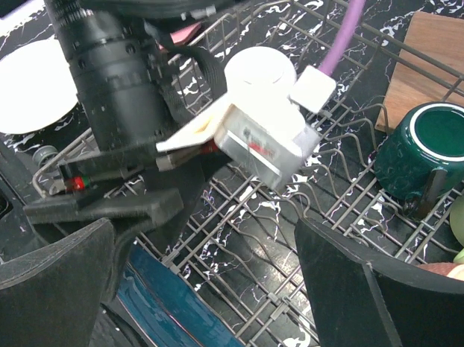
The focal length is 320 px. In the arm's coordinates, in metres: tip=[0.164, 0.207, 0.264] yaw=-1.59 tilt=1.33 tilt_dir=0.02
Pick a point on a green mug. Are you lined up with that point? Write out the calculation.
Green mug: pixel (436, 147)
Going straight down, the gripper lands at: (237, 291)
Offset right in the image ≈ 0.208 m
Offset up in the image ≈ 0.117 m
Image right, in the arm's axes = (cos(yaw), sin(yaw)) = (cos(-1.59), sin(-1.59)) = (-0.019, -1.000)
Image up, in the arm's axes = (-sin(yaw), cos(yaw)) = (1.000, -0.019)
Move = offset right · image right + offset up · image up = 0.208 · (-0.019, -1.000) + 0.117 · (1.000, -0.019) = (0.113, -0.210) m
Target = tip + move = (0.164, 0.207) + (0.113, -0.210) = (0.277, -0.003) m
Distance to move = √(0.113² + (-0.210)²) = 0.238 m
Lined up (within 0.02 m)? 0.238 ≥ 0.02, so no
